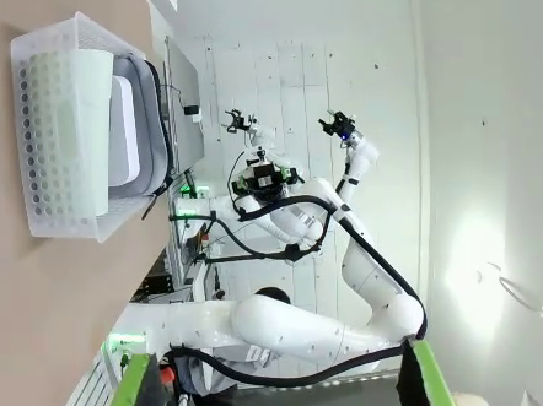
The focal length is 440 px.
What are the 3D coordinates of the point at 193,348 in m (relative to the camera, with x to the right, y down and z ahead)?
(-0.177, 0.330, 0.956)

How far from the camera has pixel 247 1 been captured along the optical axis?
346.2 centimetres

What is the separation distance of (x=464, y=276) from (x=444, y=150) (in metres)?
1.03

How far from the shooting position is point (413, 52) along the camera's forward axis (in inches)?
141.15

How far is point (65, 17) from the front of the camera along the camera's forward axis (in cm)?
48.7

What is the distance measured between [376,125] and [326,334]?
3.06 meters

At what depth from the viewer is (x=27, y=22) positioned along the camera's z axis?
385mm

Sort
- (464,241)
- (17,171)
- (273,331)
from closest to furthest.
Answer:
(17,171) → (273,331) → (464,241)

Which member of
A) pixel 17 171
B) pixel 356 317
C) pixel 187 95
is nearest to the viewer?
pixel 17 171

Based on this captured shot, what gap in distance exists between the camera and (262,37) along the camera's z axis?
3.54m

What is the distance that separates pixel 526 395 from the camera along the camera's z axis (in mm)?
2352

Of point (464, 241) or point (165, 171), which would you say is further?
point (464, 241)

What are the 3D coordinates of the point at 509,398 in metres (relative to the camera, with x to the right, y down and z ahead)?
(1.665, 1.315, 2.562)

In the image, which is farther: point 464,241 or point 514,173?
point 464,241

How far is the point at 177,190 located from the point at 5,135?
6.344 feet

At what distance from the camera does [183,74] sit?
218.2cm

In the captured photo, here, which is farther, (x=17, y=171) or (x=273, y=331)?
(x=273, y=331)

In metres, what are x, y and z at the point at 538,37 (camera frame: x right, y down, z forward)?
(1.454, -0.927, 2.013)

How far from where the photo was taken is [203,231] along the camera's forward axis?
2534mm

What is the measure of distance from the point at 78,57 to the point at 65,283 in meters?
0.25

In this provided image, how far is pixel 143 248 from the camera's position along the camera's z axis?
32.60 inches

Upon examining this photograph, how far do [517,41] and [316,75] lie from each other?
177.1 cm

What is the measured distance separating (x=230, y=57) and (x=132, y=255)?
3.12m
